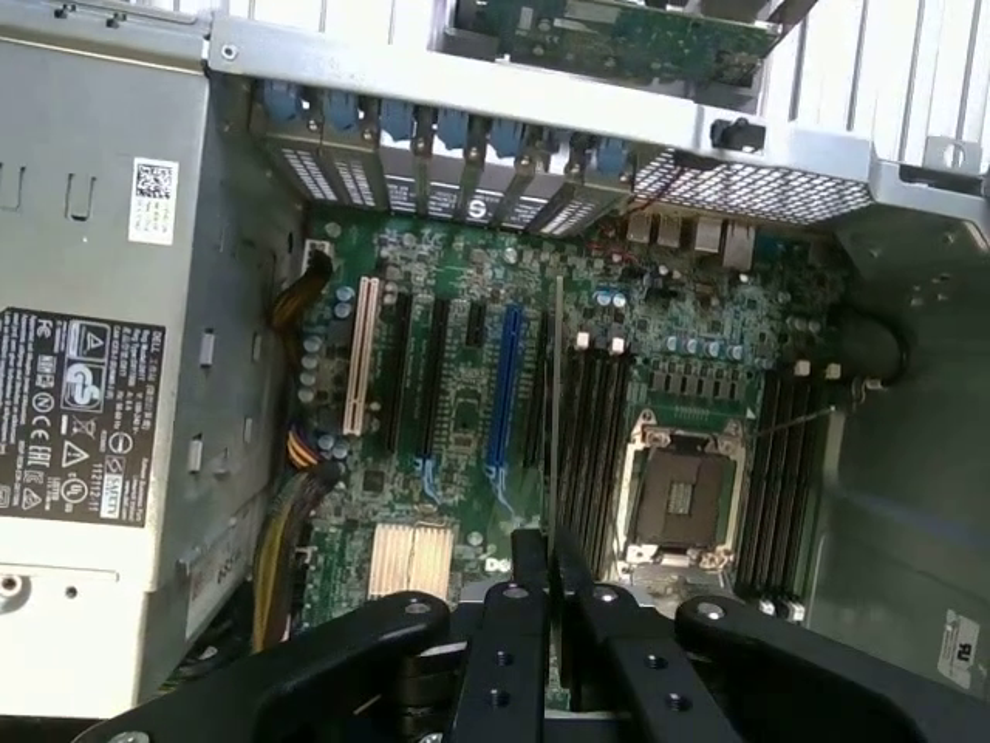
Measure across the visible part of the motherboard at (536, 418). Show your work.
Real span ≈ 27.7 cm
Edges: (294, 416), (759, 421)
Span in the image = √((759 − 294)² + (421 − 416)²) = 465 px
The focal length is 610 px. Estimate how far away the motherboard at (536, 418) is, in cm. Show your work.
Distance = focal length × real span ÷ span in the image = 610 × 27.7 ÷ 465 = 36.3 cm
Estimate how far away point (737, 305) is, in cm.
36.9
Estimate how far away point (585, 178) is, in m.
0.245
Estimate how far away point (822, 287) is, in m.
0.376
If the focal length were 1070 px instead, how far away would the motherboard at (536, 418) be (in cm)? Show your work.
Distance = focal length × real span ÷ span in the image = 1070 × 27.7 ÷ 465 = 63.7 cm
